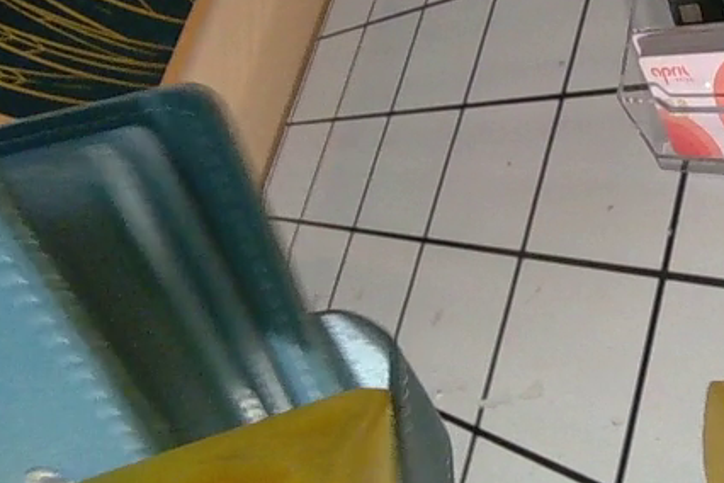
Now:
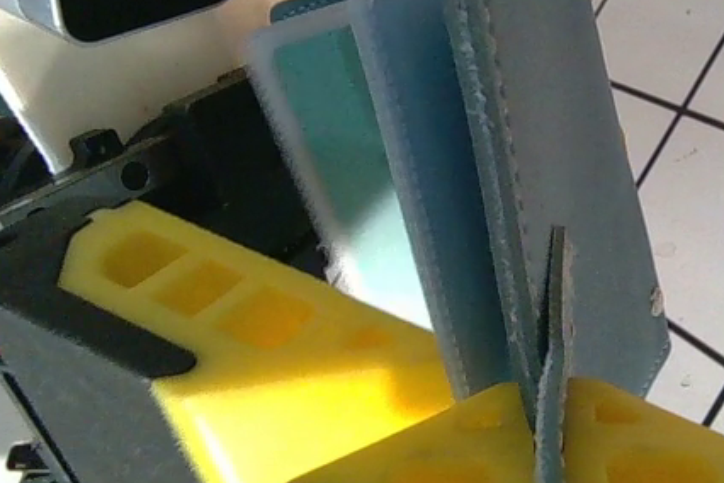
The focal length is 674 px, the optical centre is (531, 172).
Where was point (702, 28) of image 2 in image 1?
[523, 174]
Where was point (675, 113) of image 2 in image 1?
[517, 258]
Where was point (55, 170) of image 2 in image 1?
out of view
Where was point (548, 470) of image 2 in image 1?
on the gripper
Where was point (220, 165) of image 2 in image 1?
out of view
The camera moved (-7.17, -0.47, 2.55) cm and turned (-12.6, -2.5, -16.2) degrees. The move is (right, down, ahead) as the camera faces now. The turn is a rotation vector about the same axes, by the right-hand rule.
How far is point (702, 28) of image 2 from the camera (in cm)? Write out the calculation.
In image 1: (523, 174)
Lens distortion: small
With the camera's turn undone = (523, 174) rotated by (12.6, 2.5, 16.2) degrees = (573, 27)
Shift in x = 573 − 702 = -129 px
Pixels from centre = 573 − 531 = 42 px
Depth = (focal length × move right − pixels from centre × move ahead) / shift = (674 × (-7.17) − 42 × 2.55) / (-129) = (-4832.58 − 107.1) / (-129) = -4939.68 / (-129) = 38.3 cm
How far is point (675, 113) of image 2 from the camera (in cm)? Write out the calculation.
In image 1: (517, 258)
Lens distortion: small
With the camera's turn undone = (517, 258) rotated by (12.6, 2.5, 16.2) degrees = (544, 108)
Shift in x = 544 − 675 = -131 px
Pixels from centre = 544 − 531 = 13 px
Depth = (focal length × move right − pixels from centre × move ahead) / shift = (674 × (-7.17) − 13 × 2.55) / (-131) = (-4832.58 − 33.15) / (-131) = -4865.73 / (-131) = 37.1 cm
